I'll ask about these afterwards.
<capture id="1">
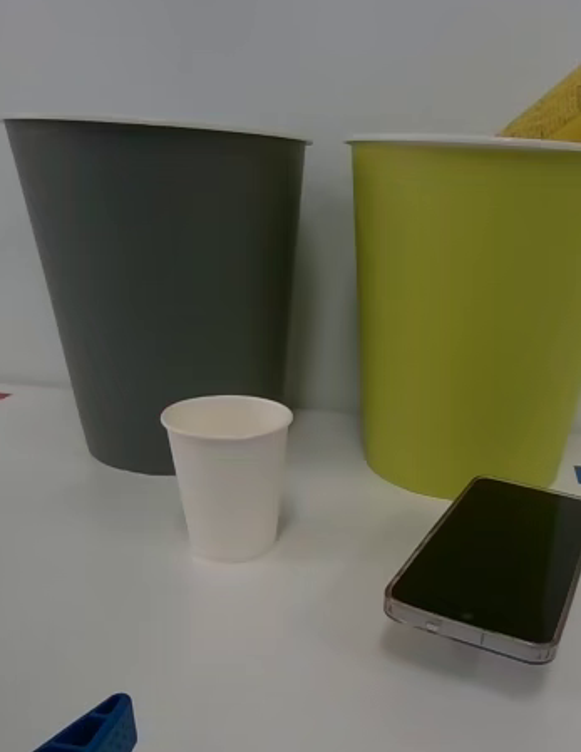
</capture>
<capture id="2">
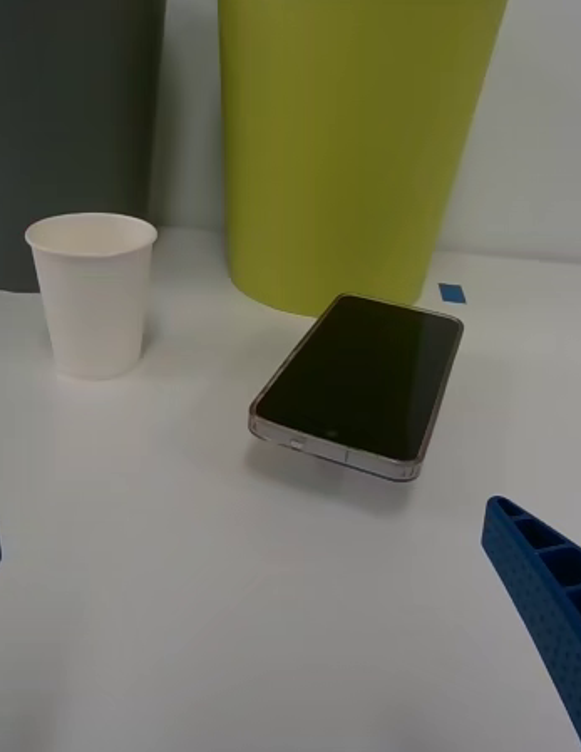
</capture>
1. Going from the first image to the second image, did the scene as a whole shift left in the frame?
yes
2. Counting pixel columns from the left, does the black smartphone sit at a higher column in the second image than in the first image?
no
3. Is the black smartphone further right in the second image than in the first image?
no
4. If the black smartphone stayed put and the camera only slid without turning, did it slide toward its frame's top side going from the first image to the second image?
no
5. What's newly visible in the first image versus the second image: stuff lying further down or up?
up
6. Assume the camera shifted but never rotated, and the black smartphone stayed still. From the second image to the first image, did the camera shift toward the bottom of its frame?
no
